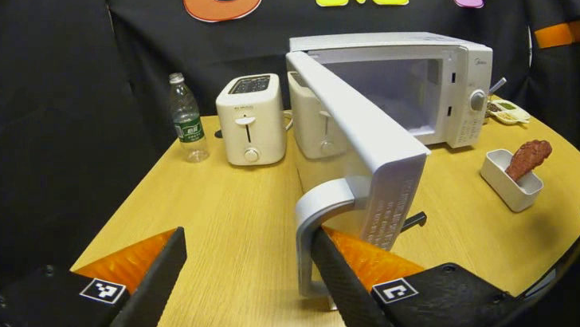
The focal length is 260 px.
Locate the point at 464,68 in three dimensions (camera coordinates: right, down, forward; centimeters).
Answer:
(33.6, -17.6, 36.6)

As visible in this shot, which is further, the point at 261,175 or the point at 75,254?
the point at 75,254

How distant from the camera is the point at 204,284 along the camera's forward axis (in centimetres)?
27.9

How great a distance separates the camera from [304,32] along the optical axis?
72.3 centimetres

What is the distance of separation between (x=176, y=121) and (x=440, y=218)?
0.53 m

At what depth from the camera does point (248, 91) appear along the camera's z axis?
481 mm

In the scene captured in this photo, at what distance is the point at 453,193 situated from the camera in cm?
38.0

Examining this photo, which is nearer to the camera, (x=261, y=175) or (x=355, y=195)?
(x=355, y=195)

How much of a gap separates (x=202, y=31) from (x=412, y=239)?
2.711ft

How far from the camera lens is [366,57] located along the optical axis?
1.247 ft

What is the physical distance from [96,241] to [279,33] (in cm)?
80.0

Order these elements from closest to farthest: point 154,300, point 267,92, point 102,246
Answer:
point 154,300, point 102,246, point 267,92

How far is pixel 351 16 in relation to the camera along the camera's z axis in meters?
0.70

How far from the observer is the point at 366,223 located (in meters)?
0.13

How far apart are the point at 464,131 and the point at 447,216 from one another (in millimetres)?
226

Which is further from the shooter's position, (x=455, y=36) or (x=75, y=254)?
(x=455, y=36)

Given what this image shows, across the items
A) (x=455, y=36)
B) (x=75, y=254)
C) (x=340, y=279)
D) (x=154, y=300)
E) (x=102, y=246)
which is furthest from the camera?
(x=455, y=36)

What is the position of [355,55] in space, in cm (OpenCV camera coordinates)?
(11.5, -19.6, 37.7)

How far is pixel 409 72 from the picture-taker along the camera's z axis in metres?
0.52

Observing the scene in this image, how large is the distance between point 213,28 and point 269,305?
0.82 metres

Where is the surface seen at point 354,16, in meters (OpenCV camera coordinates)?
(0.236, -0.541, 0.702)

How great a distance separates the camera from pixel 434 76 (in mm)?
427

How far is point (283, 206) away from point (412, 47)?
0.38m
